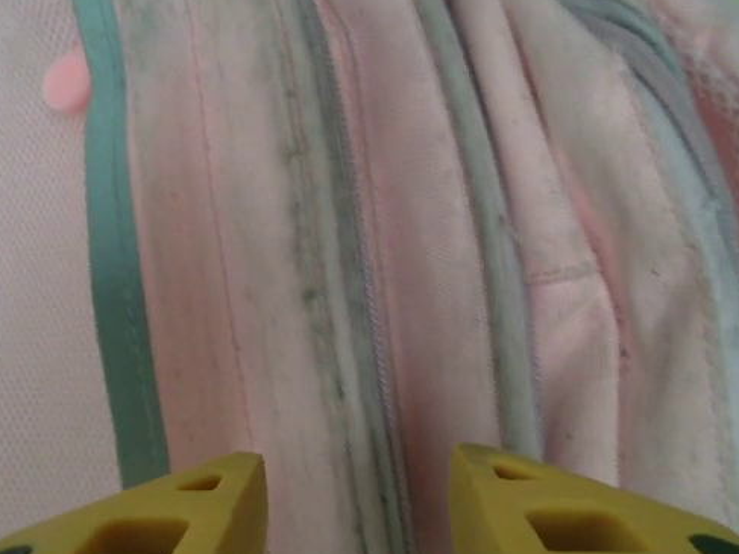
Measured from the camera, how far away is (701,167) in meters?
0.113

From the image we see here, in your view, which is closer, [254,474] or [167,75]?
[254,474]

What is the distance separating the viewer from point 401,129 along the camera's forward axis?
0.123 metres

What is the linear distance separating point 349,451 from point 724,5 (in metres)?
0.121

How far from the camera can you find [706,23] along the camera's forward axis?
0.124 meters

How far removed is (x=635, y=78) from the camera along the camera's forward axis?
0.367 feet

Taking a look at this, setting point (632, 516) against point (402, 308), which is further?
point (402, 308)

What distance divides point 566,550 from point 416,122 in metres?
0.082

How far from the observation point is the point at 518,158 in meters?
0.120

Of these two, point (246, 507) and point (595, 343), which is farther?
point (595, 343)

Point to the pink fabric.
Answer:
(248, 201)

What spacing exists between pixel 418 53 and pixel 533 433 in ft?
0.261

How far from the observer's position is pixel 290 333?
0.114 m

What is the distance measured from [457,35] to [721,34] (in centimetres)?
5.4

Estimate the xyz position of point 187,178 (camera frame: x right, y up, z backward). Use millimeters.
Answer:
(-38, 21, -123)

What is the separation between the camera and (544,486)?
0.077 m

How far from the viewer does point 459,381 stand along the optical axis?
0.377 feet

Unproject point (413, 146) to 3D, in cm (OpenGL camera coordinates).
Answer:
(0.9, 2.7, -12.2)
